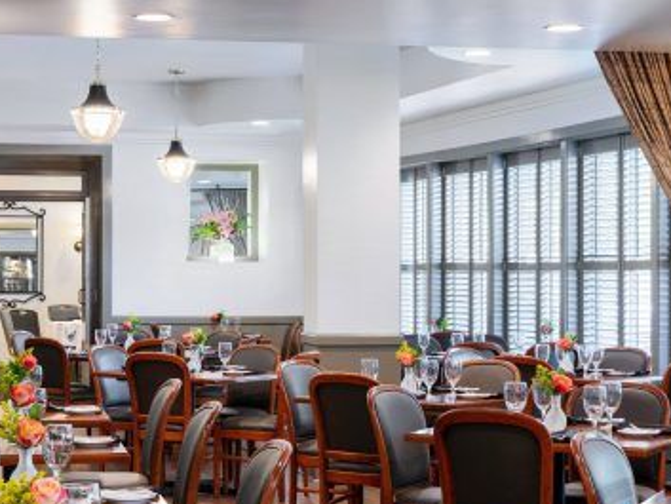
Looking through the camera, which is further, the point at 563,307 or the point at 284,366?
the point at 563,307

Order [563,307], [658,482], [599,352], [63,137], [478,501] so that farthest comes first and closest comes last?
1. [63,137]
2. [563,307]
3. [599,352]
4. [658,482]
5. [478,501]

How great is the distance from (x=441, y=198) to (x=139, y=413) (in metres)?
5.31

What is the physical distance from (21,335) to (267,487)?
8.09 metres

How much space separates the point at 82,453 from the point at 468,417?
141 centimetres

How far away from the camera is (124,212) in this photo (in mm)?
13487

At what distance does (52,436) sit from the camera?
12.0 feet

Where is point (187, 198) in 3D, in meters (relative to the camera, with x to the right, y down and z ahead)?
(-1.46, -0.52, 13.69)

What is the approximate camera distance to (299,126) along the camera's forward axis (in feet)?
43.3

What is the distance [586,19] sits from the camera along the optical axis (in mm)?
6801

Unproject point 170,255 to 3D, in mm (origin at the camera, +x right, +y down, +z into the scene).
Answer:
(-1619, 37, 13594)

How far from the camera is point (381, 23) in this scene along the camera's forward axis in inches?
268

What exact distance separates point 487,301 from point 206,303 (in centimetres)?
310

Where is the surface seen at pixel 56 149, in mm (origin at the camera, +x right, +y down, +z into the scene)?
(-2694, -990, 13369)

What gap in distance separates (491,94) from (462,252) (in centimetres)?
201

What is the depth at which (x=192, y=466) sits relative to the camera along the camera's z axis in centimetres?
454

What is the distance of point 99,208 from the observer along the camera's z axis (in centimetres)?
1358

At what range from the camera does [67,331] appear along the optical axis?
1129 centimetres

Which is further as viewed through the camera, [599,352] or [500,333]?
[500,333]

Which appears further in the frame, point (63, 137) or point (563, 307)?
point (63, 137)

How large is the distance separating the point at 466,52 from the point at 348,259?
5.20ft

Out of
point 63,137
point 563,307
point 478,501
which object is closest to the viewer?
point 478,501

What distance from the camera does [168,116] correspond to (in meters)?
13.2
